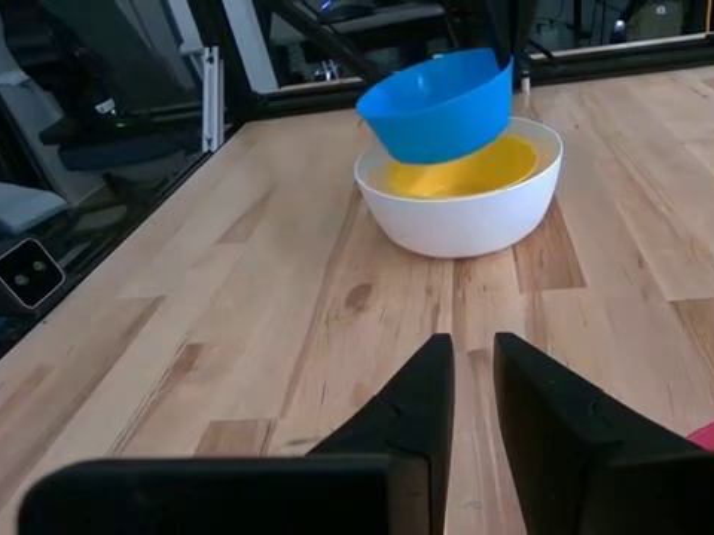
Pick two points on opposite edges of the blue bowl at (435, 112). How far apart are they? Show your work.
True size ≈ 9.9 cm
Edges: (374, 132), (511, 86)
Apparent size = √((511 − 374)² + (132 − 86)²) = 145 px
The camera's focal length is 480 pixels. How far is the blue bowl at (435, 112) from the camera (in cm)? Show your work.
Distance from the camera = focal length × true size / apparent size = 480 × 9.9 / 145 = 32.8 cm
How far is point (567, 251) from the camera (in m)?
0.345
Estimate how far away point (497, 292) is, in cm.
31.9
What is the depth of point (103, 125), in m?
0.758
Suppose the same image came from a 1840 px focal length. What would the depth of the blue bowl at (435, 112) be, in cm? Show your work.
Distance from the camera = focal length × true size / apparent size = 1840 × 9.9 / 145 = 125.6 cm
